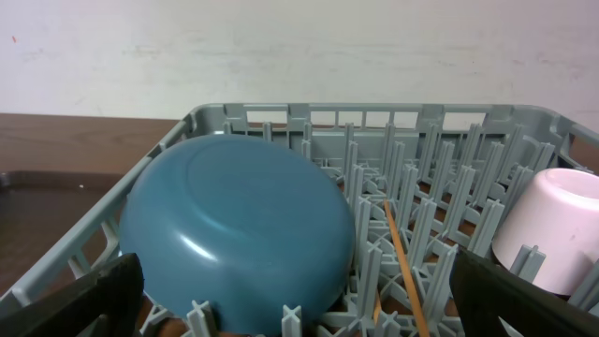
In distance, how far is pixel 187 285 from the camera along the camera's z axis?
18.6cm

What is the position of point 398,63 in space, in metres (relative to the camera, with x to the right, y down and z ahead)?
(0.182, -0.186, 0.542)

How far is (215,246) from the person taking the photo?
191mm

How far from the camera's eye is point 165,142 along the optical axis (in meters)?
0.33

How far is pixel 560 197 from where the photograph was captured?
22.7 cm

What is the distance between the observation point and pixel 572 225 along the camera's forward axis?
22.8 cm

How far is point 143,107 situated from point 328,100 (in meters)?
0.40

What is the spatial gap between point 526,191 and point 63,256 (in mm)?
353

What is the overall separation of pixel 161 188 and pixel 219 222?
0.168ft

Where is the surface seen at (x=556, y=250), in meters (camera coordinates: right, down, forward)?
(0.210, 0.067, 0.242)

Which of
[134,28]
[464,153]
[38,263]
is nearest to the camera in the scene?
[38,263]

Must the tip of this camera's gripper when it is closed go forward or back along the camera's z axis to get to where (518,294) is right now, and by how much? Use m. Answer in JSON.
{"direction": "back", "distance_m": 0.026}

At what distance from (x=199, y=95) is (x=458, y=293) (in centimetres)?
62.2

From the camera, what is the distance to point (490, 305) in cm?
7.5

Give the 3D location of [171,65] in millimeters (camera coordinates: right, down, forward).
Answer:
(-250, -202, 605)

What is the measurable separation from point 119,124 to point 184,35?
24.1 cm

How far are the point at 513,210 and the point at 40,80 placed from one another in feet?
2.92

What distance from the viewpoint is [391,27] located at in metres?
0.52

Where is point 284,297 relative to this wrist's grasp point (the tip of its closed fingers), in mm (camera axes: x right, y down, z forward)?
(-8, 49, 101)

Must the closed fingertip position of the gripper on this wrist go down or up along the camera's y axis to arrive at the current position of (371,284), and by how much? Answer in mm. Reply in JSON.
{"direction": "down", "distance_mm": 55}

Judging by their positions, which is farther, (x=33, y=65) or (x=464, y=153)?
(x=33, y=65)

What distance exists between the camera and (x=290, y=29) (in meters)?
0.54

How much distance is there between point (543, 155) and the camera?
1.261 feet

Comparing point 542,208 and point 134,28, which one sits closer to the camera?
point 542,208

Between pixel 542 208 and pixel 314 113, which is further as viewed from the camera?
pixel 314 113

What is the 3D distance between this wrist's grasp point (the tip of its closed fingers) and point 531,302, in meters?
0.06

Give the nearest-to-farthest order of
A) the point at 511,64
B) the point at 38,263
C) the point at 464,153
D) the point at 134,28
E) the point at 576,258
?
1. the point at 38,263
2. the point at 576,258
3. the point at 464,153
4. the point at 511,64
5. the point at 134,28
